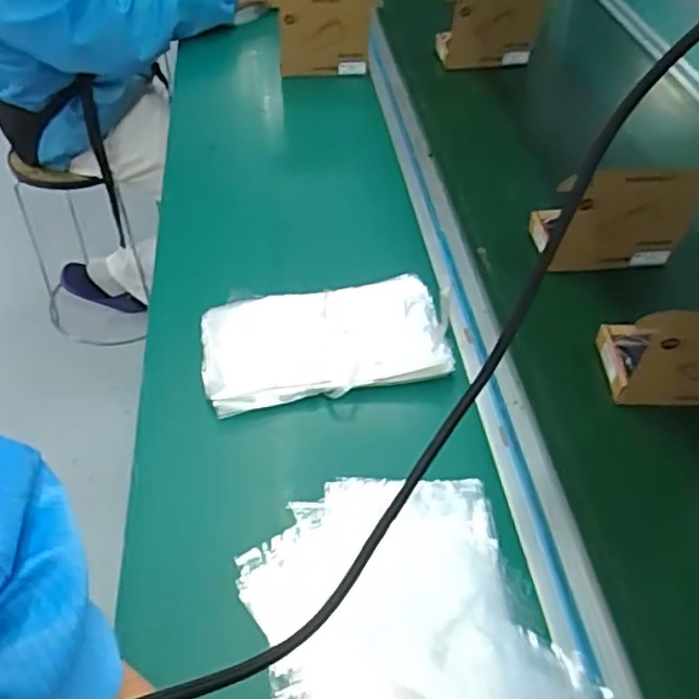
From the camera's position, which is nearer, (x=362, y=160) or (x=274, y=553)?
(x=274, y=553)

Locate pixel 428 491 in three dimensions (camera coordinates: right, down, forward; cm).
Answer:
(6.2, 11.3, 57.8)

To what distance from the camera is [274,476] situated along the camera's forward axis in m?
0.58

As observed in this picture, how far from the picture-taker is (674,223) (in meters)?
0.76

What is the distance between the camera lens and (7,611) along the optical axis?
1.022ft

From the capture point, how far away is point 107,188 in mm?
1530

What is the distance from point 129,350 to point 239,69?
959 mm

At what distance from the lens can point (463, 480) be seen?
583 mm

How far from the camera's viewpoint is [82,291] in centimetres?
181.5

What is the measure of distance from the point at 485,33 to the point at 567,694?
990 mm

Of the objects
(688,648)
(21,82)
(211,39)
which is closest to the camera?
(688,648)

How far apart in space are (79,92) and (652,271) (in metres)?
1.04

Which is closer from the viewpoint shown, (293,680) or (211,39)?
(293,680)

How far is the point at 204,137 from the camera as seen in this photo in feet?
3.17

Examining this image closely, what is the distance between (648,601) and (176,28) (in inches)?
40.69

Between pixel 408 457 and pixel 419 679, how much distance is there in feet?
0.60

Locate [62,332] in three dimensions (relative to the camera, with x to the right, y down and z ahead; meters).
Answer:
(-0.754, -0.045, 1.874)

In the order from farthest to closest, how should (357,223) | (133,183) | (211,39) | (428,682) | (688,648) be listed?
(133,183) → (211,39) → (357,223) → (688,648) → (428,682)

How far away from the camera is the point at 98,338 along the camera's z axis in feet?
6.09

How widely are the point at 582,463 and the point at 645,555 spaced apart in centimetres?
10.4

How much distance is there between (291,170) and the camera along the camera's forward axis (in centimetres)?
95.3

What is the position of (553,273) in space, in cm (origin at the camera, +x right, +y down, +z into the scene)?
(22.2, -8.3, 79.7)

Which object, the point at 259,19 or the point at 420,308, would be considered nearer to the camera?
the point at 420,308
